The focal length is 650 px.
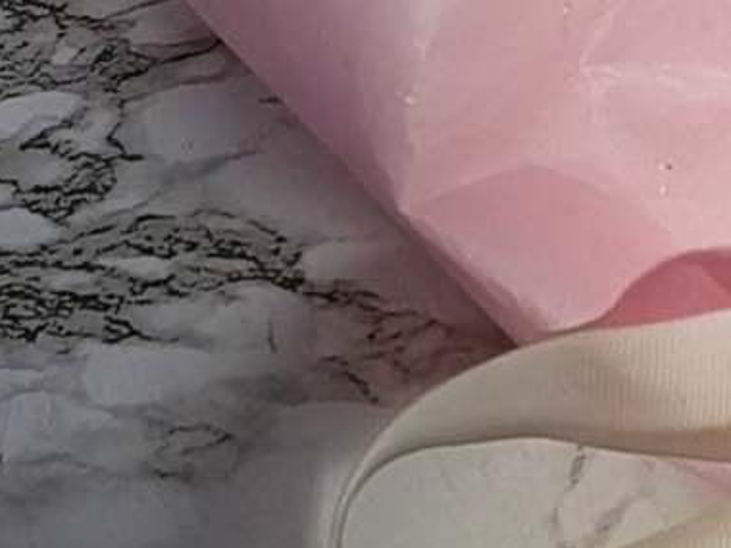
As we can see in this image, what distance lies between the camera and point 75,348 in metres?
0.10

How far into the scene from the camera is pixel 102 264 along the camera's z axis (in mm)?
105

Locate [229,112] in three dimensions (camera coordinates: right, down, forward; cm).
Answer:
(-2.5, -3.1, 11.8)

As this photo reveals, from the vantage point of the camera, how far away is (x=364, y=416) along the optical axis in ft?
0.35

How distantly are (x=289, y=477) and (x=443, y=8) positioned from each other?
0.07 m

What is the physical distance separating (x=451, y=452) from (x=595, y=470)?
3.0cm

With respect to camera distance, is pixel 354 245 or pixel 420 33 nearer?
pixel 420 33

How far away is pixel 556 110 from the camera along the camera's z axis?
0.291ft

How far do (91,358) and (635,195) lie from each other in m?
0.09

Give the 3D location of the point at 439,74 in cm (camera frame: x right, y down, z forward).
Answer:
(1.0, -2.6, 8.0)

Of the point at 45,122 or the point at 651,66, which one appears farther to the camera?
the point at 45,122

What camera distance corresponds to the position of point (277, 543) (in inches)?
3.87

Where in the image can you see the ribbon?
(641, 404)

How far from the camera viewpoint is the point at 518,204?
9.2 cm

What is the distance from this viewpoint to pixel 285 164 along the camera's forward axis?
0.385 ft

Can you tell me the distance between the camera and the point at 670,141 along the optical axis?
0.10m
